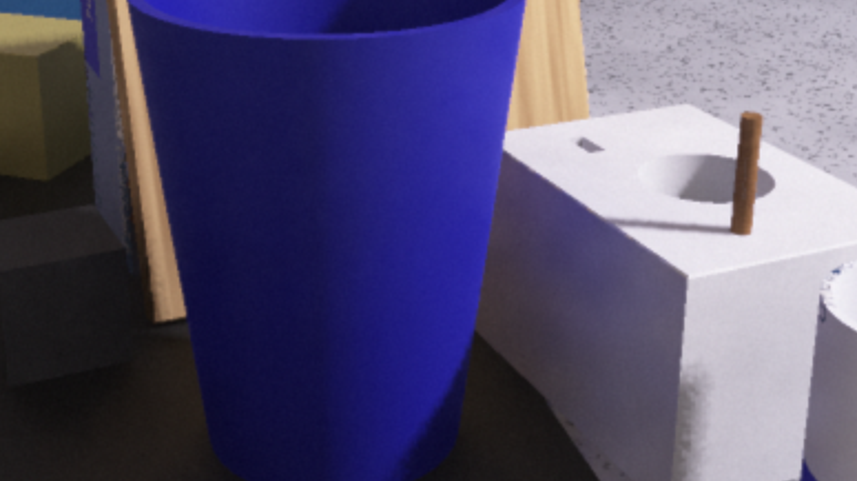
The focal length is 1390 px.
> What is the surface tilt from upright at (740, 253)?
88°
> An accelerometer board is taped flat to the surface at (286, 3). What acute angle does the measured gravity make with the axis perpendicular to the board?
83°
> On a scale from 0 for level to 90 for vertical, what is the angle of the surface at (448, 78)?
83°
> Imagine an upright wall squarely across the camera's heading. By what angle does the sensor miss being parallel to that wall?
24°
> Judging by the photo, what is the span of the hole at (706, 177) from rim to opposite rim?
3.1 centimeters
